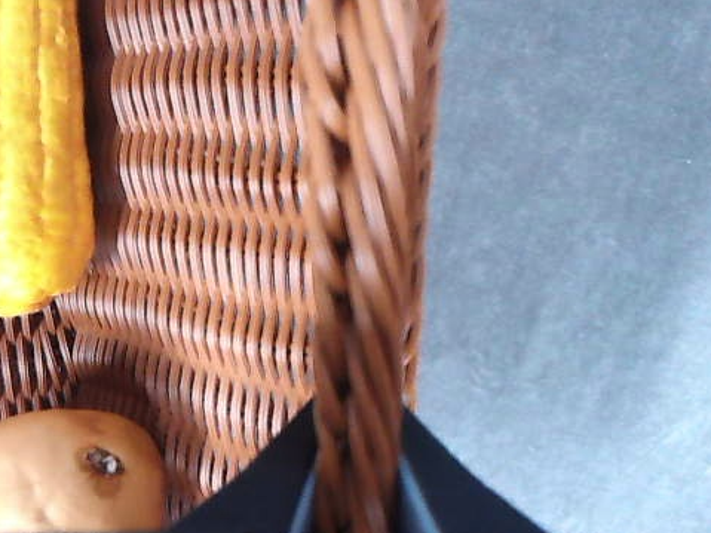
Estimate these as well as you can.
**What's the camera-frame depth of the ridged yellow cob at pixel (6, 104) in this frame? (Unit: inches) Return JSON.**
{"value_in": 7.3}

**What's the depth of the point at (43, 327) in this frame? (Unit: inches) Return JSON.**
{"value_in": 9.1}

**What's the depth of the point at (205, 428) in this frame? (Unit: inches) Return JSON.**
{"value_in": 7.7}

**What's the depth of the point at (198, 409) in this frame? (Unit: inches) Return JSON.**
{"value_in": 7.8}

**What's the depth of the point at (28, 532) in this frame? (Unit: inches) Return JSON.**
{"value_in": 7.0}

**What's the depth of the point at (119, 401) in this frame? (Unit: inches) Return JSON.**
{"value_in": 8.7}

